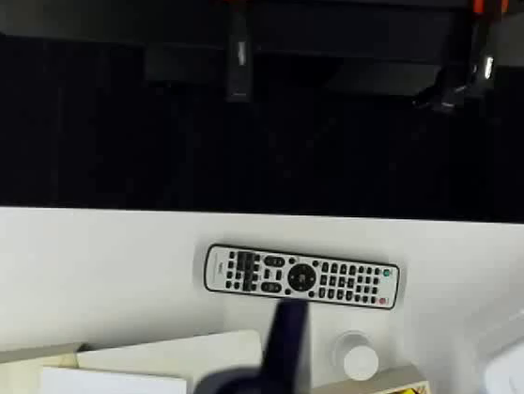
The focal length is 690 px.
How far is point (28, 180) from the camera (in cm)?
135.5
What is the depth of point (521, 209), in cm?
163.8
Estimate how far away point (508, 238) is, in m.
0.79
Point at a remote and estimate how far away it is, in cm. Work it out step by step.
Location: (243, 270)
Endpoints: (204, 266), (398, 286)
Size in the image = sqrt((398 - 204)^2 + (286 - 266)^2) = 195 px
Real size ≈ 20.8 cm
Depth = focal length * real size / size in the image = 690 * 20.8 / 195 = 73.6 cm
